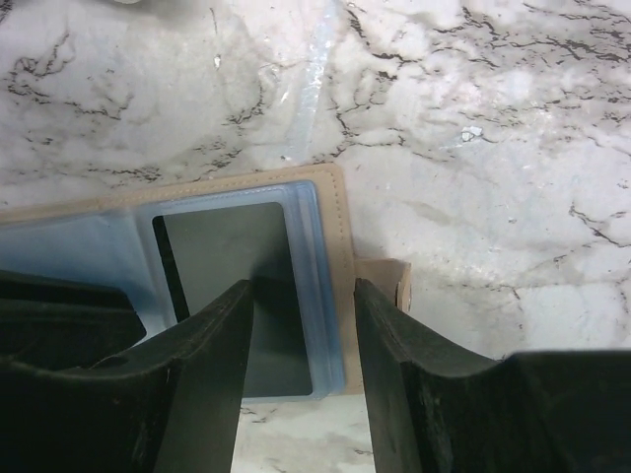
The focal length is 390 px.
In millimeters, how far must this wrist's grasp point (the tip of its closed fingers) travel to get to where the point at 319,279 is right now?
15

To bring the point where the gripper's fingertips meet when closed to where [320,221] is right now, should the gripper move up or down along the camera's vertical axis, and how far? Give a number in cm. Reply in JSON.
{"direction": "up", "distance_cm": 2.7}

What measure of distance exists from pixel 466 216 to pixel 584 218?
0.147ft

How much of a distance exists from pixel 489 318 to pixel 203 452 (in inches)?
4.97

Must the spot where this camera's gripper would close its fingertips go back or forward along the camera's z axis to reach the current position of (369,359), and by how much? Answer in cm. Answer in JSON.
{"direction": "back", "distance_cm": 3.9}

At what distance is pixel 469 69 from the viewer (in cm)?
13.8

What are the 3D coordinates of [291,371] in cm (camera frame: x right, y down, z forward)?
(-1.2, 6.0, 17.3)

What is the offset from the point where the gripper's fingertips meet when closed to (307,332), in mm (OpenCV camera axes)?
(1, 21, 19)

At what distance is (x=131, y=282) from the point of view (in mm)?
168

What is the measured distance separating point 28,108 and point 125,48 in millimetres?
50

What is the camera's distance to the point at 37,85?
153 mm

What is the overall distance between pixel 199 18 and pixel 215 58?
0.049 feet

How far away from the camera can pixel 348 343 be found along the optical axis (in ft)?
0.559

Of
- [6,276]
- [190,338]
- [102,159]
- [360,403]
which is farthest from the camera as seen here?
[360,403]

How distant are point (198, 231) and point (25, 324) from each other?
6.6 centimetres

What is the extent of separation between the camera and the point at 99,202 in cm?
16.4

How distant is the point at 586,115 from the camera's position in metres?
0.139

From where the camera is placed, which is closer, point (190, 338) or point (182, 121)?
point (190, 338)

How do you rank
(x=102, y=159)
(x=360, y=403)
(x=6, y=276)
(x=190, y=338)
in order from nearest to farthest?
(x=190, y=338) → (x=6, y=276) → (x=102, y=159) → (x=360, y=403)

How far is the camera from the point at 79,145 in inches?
6.24

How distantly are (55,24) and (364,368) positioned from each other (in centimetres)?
17.0

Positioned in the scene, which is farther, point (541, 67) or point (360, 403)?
point (360, 403)

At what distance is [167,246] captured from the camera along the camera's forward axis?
163 mm

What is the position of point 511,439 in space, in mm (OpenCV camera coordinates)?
(19, 20, 37)

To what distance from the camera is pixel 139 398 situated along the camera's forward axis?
56 millimetres

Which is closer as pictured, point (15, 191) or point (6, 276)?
point (6, 276)

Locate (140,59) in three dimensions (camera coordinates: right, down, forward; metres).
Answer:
(-0.068, -0.069, 0.147)
